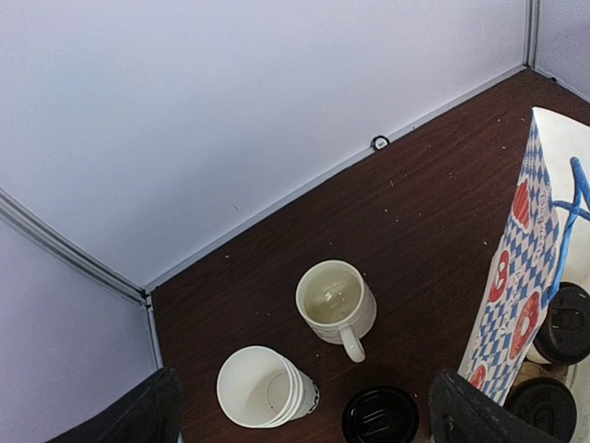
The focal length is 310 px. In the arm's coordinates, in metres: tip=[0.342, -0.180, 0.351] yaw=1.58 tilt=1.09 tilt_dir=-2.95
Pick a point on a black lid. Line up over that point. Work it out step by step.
Black lid: pixel (380, 414)
Where the gripper would land: (386, 415)
Gap right in the image ≈ -0.007 m
Gap up in the image ≈ 0.002 m
Image right, in the arm's axes = (cos(yaw), sin(yaw)) = (cos(1.58), sin(1.58)) = (-0.009, 1.000)
Image up, in the arm's axes = (-sin(yaw), cos(yaw)) = (-1.000, -0.009)
Move = gap right × image right + gap up × image up = -0.007 × (-0.009, 1.000) + 0.002 × (-1.000, -0.009) = (-0.002, -0.007) m
Goal = tip + move = (0.342, -0.180) + (-0.002, -0.007) = (0.340, -0.187) m
Length of the move = √((-0.002)² + (-0.007)²) = 0.007 m
Lined up already (within 0.02 m)? 0.007 < 0.02, so yes
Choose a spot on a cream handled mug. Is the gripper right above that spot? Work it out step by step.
Cream handled mug: pixel (335, 300)
Where the gripper would land: (386, 415)
Gap right in the image ≈ -0.065 m
Gap up in the image ≈ 0.176 m
Image right, in the arm's axes = (cos(yaw), sin(yaw)) = (cos(1.58), sin(1.58)) = (-0.009, 1.000)
Image up, in the arm's axes = (-sin(yaw), cos(yaw)) = (-1.000, -0.009)
Move = gap right × image right + gap up × image up = -0.065 × (-0.009, 1.000) + 0.176 × (-1.000, -0.009) = (-0.175, -0.067) m
Goal = tip + move = (0.342, -0.180) + (-0.175, -0.067) = (0.167, -0.247) m
Length of the move = √((-0.175)² + (-0.067)²) = 0.187 m
Lined up (within 0.02 m)? 0.187 ≥ 0.02, so no
